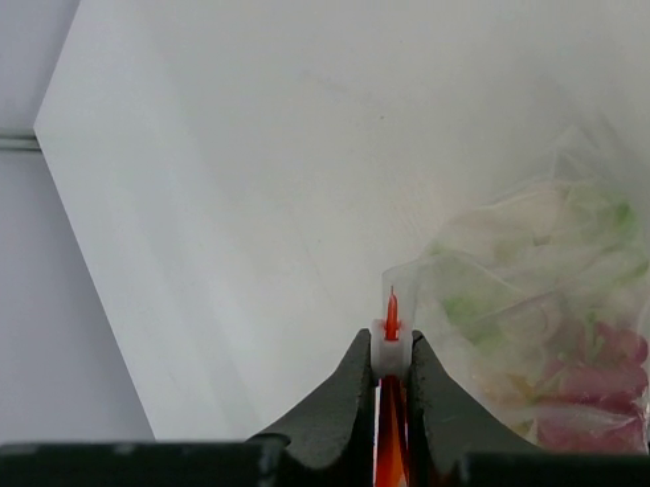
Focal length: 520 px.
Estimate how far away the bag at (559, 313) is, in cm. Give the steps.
True size ≈ 18.2 cm
Endpoints: (479, 208), (645, 426)
Size in the image = sqrt((645 - 479)^2 + (426 - 208)^2) = 274 px
Distance = focal length * true size / size in the image = 520 * 18.2 / 274 = 34.5 cm
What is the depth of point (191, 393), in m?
0.68
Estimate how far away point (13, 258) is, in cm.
86.6
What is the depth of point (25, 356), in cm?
82.1
